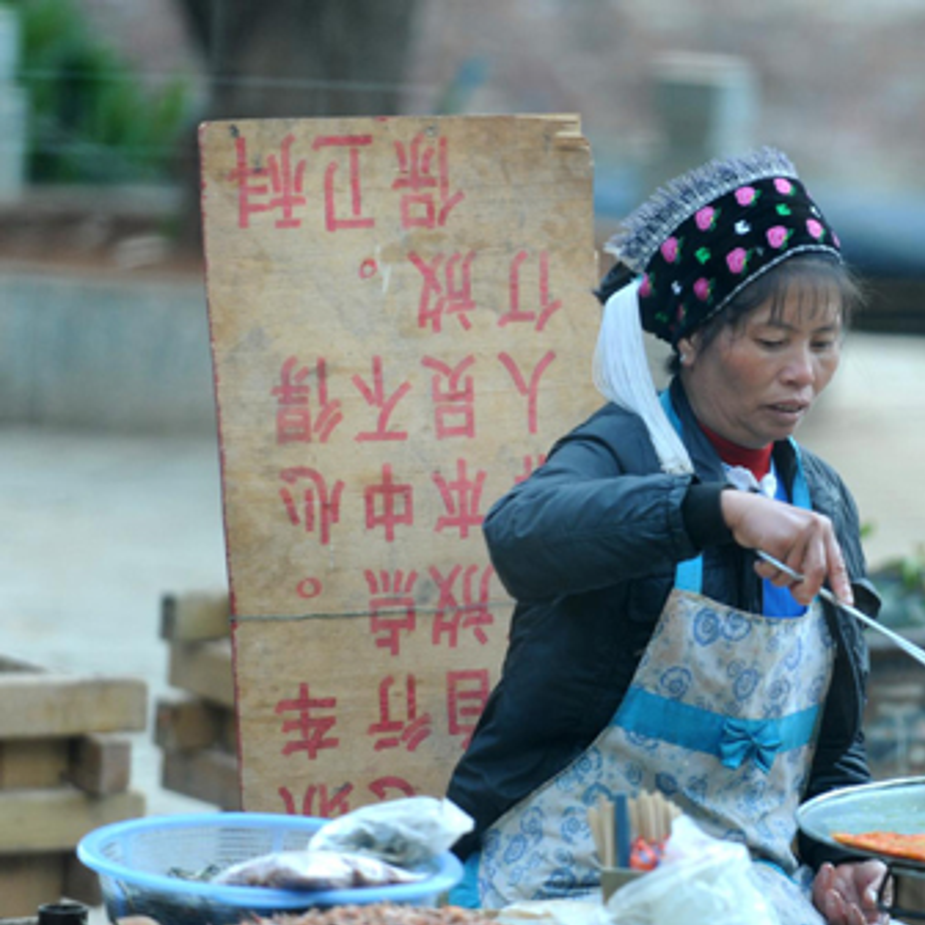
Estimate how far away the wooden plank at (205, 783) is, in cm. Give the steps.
Endpoints: (160, 780), (240, 780)
Real span ≈ 18.2 cm
Apparent span = 240 - 160 = 80 px
Focal length ≈ 4410 px
Depth = focal length * real span / apparent span = 4410 * 18.2 / 80 = 1003.3 cm
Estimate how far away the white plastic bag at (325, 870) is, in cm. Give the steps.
Endpoints: (214, 876), (415, 876)
Real span ≈ 24.0 cm
Apparent span = 415 - 214 = 201 px
Depth = focal length * real span / apparent span = 4410 * 24.0 / 201 = 526.6 cm
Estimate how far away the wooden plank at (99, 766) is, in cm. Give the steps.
Endpoints: (68, 766), (131, 766)
Real span ≈ 13.0 cm
Apparent span = 131 - 68 = 63 px
Depth = focal length * real span / apparent span = 4410 * 13.0 / 63 = 910.0 cm
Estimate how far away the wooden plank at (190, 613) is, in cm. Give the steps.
Endpoints: (159, 616), (230, 616)
Real span ≈ 16.3 cm
Apparent span = 230 - 159 = 71 px
Depth = focal length * real span / apparent span = 4410 * 16.3 / 71 = 1012.4 cm
